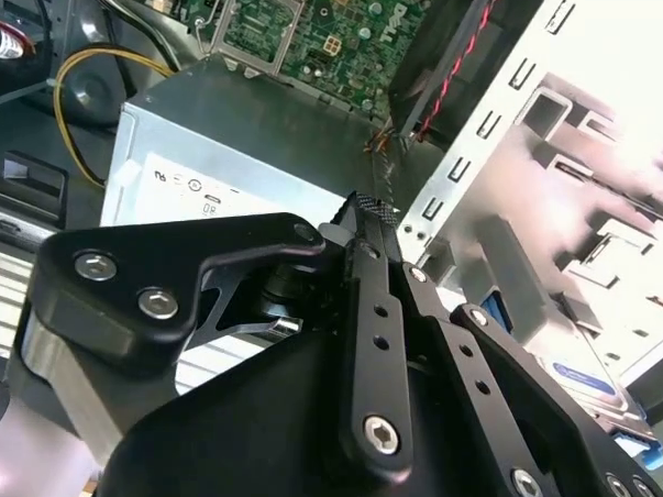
In this image, the depth of the point at (80, 423) is roughly 7.2 centimetres.
In this image, the depth of the point at (245, 151) is roughly 20.8 centimetres.
In this image, the depth of the point at (17, 8) is roughly 29.1 centimetres.
